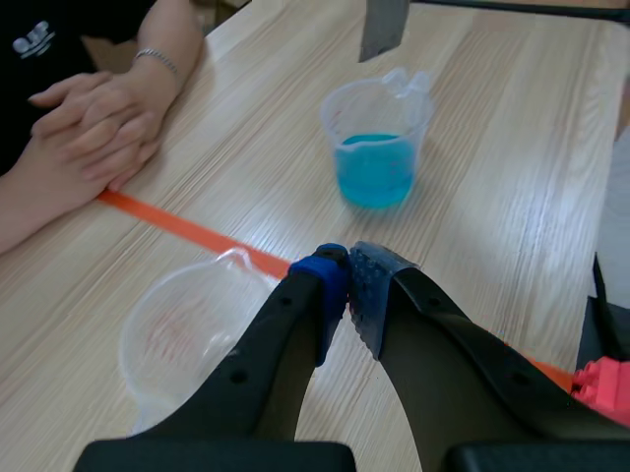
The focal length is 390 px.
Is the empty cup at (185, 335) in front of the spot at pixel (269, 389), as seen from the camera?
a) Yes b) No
b) No
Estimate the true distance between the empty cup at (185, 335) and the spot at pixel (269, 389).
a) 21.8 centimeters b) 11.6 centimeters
a) 21.8 centimeters
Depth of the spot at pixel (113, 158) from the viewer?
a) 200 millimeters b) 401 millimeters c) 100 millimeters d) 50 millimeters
b) 401 millimeters
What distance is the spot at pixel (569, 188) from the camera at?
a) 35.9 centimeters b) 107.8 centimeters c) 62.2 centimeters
a) 35.9 centimeters
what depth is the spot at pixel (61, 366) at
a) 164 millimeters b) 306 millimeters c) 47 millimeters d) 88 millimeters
b) 306 millimeters
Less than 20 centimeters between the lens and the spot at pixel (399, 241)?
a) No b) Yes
a) No
